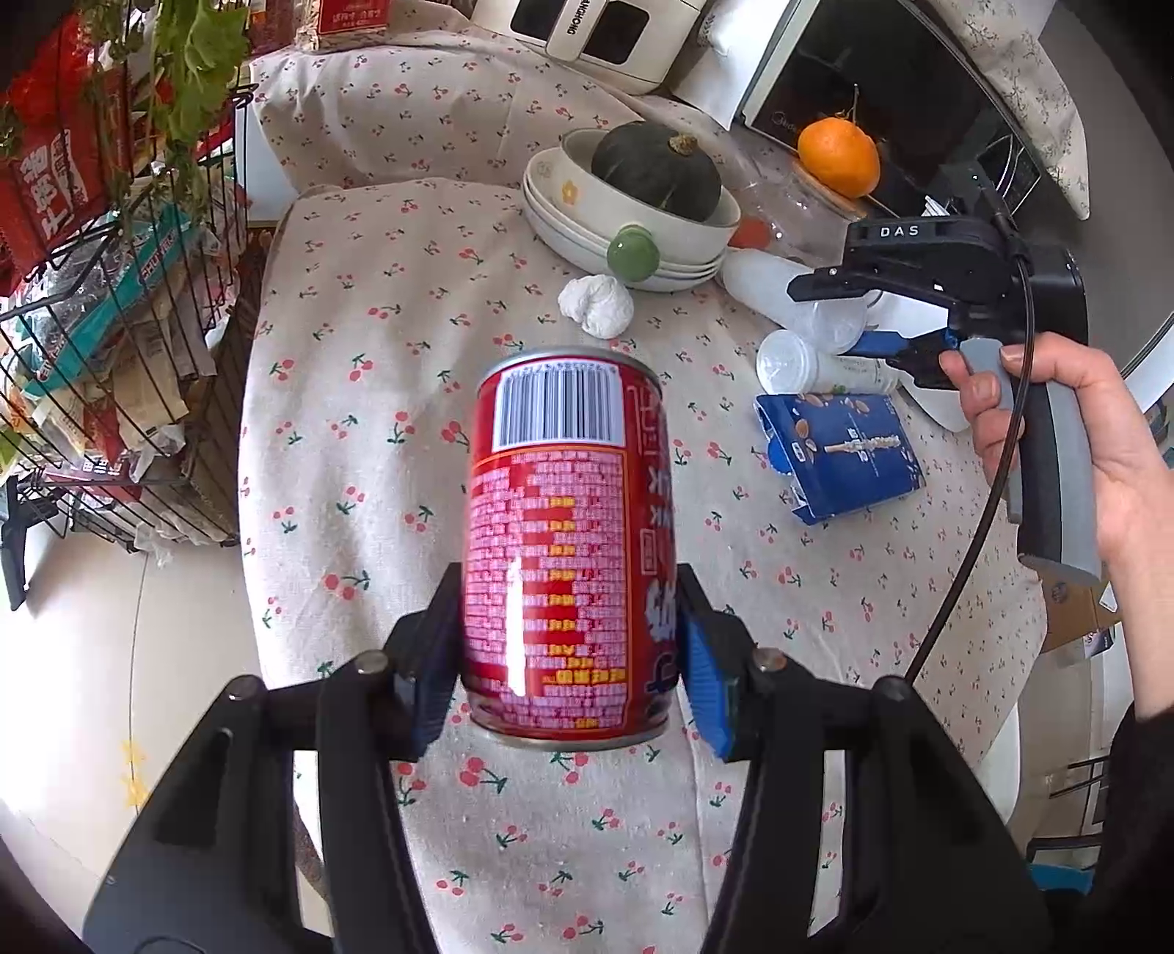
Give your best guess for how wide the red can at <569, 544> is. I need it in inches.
1.6in.
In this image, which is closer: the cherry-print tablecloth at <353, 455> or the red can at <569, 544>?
The red can.
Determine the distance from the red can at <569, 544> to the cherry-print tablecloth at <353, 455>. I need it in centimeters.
14.6cm.
